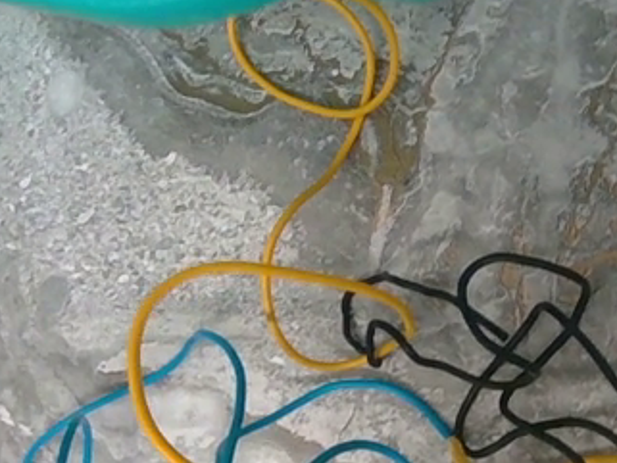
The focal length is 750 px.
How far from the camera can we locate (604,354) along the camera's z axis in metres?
0.144

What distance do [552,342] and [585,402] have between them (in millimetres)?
14

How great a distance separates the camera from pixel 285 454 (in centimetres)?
17.6

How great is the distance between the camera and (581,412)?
0.145m

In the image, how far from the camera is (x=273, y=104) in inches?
7.23

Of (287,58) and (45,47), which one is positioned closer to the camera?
(287,58)

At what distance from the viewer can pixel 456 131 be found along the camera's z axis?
0.162 metres

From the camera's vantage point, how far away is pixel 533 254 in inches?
6.00

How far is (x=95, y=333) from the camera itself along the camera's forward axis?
7.99 inches

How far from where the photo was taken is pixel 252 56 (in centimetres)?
18.7

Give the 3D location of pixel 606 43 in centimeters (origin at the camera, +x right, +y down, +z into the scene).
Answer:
(6.1, -3.9, 14.9)

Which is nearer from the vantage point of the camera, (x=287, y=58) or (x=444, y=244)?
(x=444, y=244)

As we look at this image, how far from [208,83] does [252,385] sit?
0.245ft

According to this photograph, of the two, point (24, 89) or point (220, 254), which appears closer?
point (220, 254)

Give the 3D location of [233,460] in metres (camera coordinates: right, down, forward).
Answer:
(-0.017, 0.054, 0.182)

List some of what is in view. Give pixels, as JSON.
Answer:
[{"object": "yellow cable", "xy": [206, 269]}, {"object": "blue cable", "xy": [85, 454]}, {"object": "black cable", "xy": [585, 365]}]

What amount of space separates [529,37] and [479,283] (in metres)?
0.054

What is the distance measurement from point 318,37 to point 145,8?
0.115 meters
